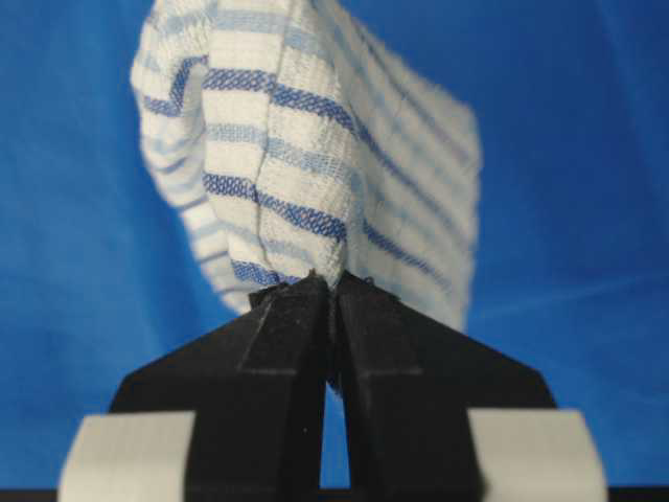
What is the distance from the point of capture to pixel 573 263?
0.394m

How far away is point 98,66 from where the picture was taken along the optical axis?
399mm

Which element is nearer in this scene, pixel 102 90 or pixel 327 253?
pixel 327 253

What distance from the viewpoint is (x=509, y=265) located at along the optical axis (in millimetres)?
393

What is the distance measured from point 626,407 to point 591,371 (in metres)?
0.028

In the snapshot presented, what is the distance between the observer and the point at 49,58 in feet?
1.306

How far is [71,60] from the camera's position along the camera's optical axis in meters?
0.399

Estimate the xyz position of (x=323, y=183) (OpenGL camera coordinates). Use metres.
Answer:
(-0.002, 0.018, -0.155)

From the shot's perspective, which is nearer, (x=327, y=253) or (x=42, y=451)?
(x=327, y=253)

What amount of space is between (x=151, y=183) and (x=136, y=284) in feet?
0.194

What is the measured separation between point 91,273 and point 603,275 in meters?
0.295

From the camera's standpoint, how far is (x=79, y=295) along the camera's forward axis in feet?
1.274

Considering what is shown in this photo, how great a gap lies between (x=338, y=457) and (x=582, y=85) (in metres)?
0.259

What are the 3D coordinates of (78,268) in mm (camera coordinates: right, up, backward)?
(-144, -4, -390)

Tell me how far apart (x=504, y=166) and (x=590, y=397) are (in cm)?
14.1

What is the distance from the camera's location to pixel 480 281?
1.286ft

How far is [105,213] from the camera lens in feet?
1.286

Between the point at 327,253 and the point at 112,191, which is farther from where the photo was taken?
the point at 112,191

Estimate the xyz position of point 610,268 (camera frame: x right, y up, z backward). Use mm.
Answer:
(163, -4, -394)

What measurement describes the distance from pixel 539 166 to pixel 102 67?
263 mm

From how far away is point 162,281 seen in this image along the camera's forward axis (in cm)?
38.9
